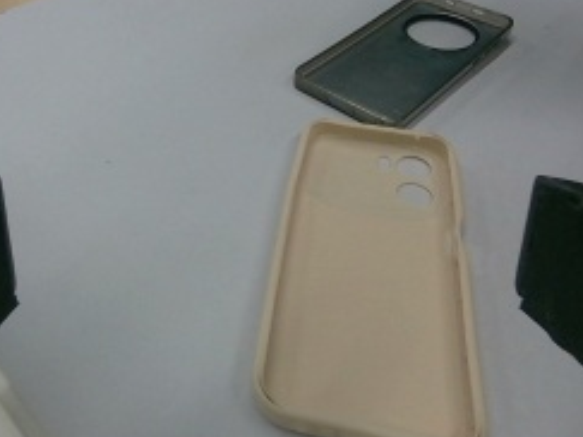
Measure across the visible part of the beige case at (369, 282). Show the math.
Real size ≈ 8.8 cm
Endpoints: (269, 282), (469, 282)
Size in the image = 469 - 269 = 200 px
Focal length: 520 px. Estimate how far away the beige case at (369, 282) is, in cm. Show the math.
Depth = focal length × real size / size in the image = 520 × 8.8 / 200 = 22.9 cm
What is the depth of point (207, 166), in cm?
29.2
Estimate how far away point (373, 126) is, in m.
0.303
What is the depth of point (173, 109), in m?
0.333
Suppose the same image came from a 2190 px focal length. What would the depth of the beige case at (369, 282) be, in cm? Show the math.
Depth = focal length × real size / size in the image = 2190 × 8.8 / 200 = 96.4 cm
